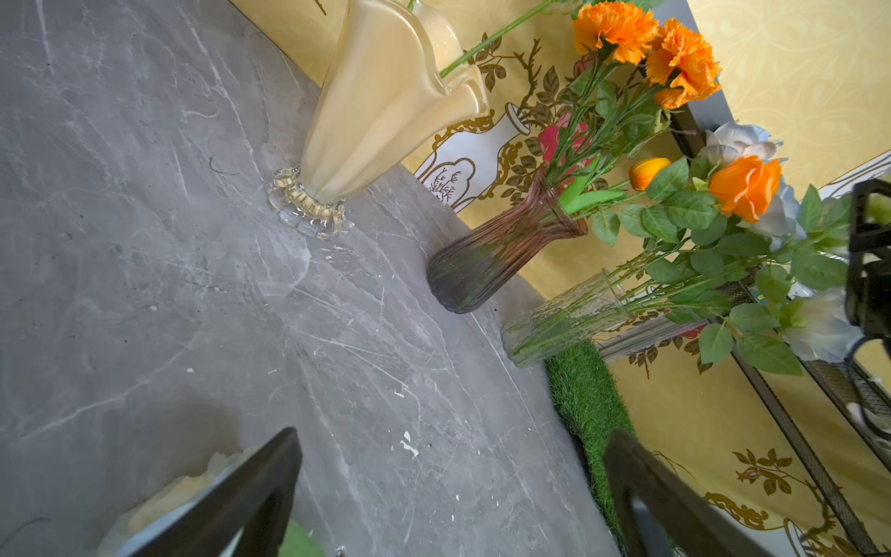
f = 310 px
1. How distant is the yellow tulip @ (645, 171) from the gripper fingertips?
39.7 centimetres
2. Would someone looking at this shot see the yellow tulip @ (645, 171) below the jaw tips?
no
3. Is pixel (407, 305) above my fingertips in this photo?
yes
